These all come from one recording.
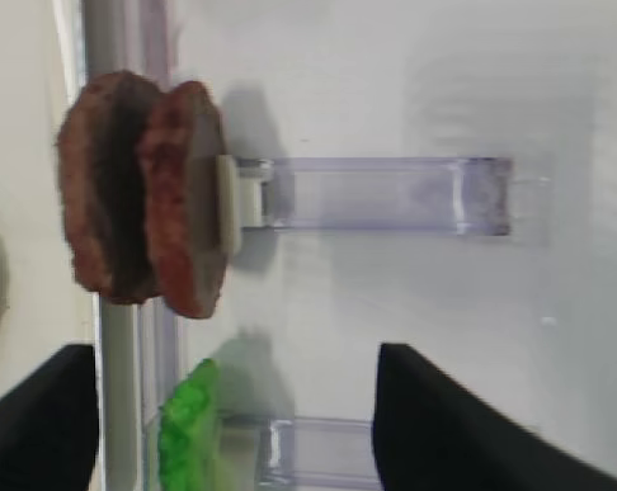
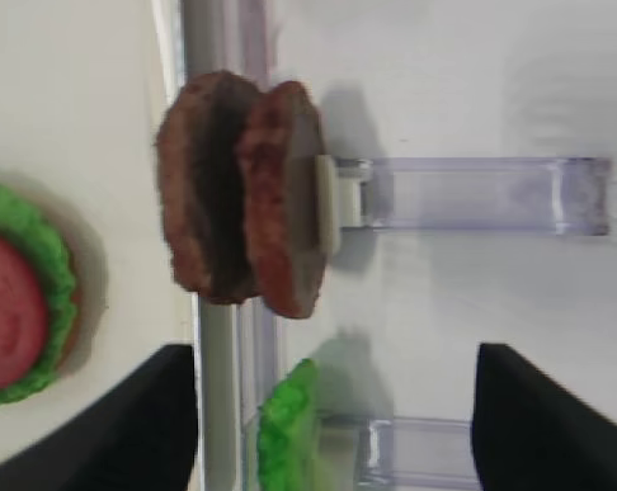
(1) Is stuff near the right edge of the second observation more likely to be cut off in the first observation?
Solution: no
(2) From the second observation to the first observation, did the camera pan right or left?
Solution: right
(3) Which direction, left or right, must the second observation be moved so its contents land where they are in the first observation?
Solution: left
